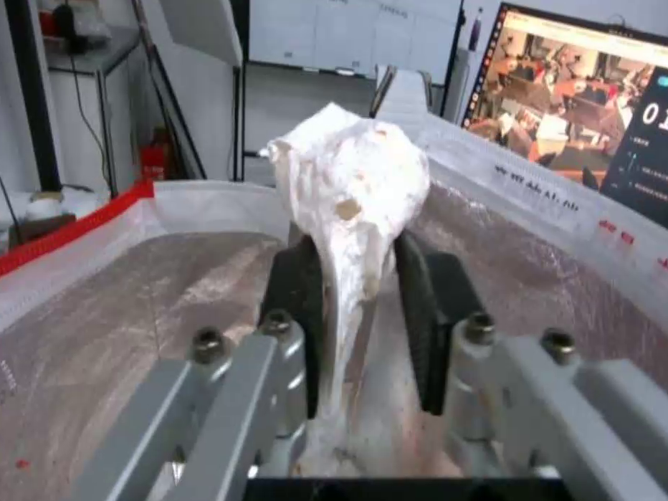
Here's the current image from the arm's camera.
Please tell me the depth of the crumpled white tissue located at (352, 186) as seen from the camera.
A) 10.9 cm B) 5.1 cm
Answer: A)
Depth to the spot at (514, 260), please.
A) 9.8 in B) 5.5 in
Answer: A)
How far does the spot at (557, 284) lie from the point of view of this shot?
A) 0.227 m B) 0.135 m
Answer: A)
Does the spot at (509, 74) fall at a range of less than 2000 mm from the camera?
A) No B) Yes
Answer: B)
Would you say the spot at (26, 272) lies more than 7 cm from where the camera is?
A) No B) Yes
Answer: B)
